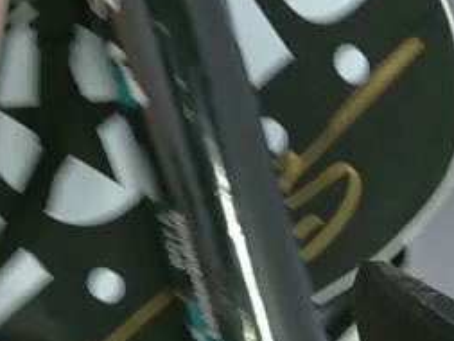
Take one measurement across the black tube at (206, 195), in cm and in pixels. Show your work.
Physical size: about 5.5 cm
Edge pixels: (165, 208), (275, 175)
Size in pixels = sqrt((275 - 165)^2 + (208 - 175)^2) = 115 px
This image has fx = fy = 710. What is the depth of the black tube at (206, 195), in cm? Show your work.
Distance = focal length * physical size / size in pixels = 710 * 5.5 / 115 = 34.0 cm
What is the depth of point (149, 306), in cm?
37.4
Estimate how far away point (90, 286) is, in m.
0.361
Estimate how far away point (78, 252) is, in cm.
35.8
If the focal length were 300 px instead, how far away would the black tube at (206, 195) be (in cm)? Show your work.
Distance = focal length * physical size / size in pixels = 300 * 5.5 / 115 = 14.3 cm
